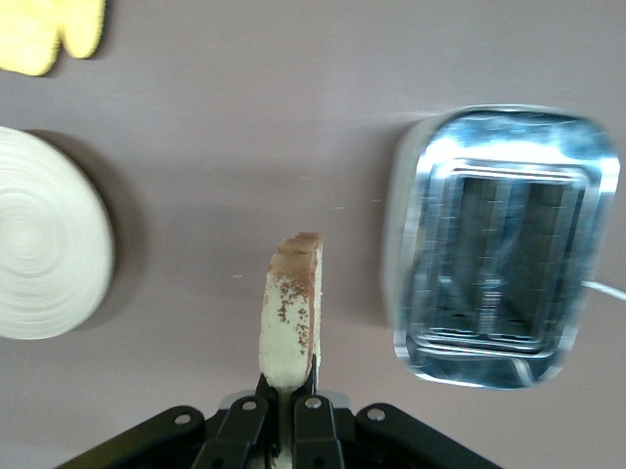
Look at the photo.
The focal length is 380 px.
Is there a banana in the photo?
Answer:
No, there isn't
How far are the toast seen at <290, 312> and point <194, 439> from each other, in millimeters? Answer in JSON.
Answer:
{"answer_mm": 53}
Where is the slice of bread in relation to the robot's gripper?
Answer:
Held between the gripper's jaws
In this picture, how far from the camera is point <470, 308>, in millimeters? Answer in JSON.
Answer:
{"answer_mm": 361}
So which is further, point <169, 313> or point <194, 439>? Answer in JSON.
Answer:
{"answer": "point <169, 313>"}
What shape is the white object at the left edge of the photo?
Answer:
It is round, like a disc.
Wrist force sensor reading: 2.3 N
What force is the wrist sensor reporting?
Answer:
The wrist sensor is reporting a force of 2.3 N.
the depth at the toast seen at <290, 312>, in millimeters? Answer in JSON.
Answer:
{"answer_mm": 144}
